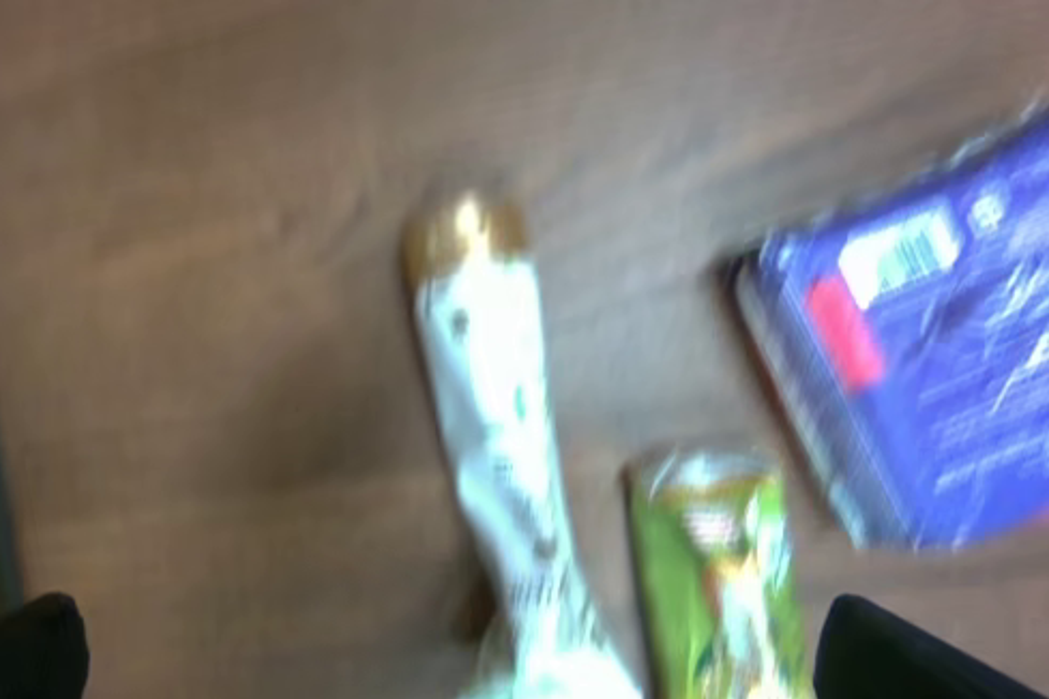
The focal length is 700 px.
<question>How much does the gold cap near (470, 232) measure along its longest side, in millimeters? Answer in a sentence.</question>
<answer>Judging from the image, the gold cap near (470, 232) is about 45 millimetres long.</answer>
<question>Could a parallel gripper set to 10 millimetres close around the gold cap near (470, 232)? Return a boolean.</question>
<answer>false</answer>
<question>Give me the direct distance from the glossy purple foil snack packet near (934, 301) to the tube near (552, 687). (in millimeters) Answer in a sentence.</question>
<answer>The actual distance between the glossy purple foil snack packet near (934, 301) and the tube near (552, 687) is close to 186 millimetres.</answer>
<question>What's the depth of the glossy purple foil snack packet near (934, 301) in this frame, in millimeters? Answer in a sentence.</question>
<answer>The glossy purple foil snack packet near (934, 301) sits 227 millimetres from the camera.</answer>
